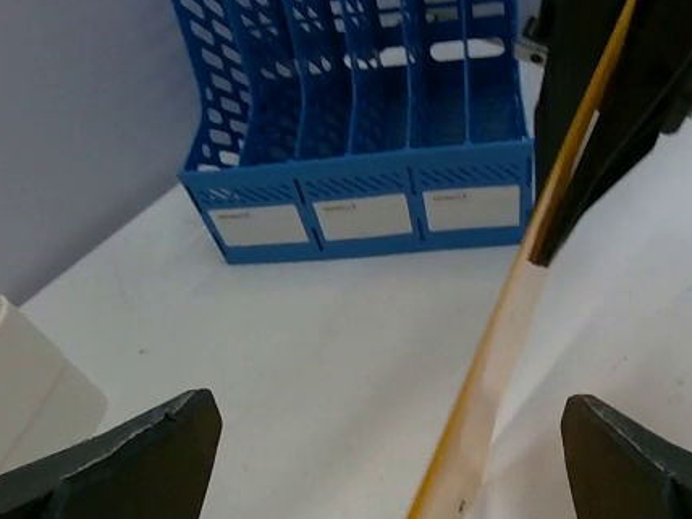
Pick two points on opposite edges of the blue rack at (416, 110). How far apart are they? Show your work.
Real size ≈ 33.2 cm
Opposite edges: (202, 103), (518, 77)
Size in the image = sqrt((518 - 202)^2 + (103 - 77)^2) = 317 px
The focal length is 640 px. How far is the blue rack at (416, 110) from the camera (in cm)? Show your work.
Distance = focal length * real size / size in the image = 640 * 33.2 / 317 = 67.0 cm
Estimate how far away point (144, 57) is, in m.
0.676
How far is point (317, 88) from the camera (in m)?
0.657
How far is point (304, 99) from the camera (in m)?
0.606
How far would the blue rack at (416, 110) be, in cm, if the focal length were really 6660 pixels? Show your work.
Distance = focal length * real size / size in the image = 6660 * 33.2 / 317 = 697.5 cm
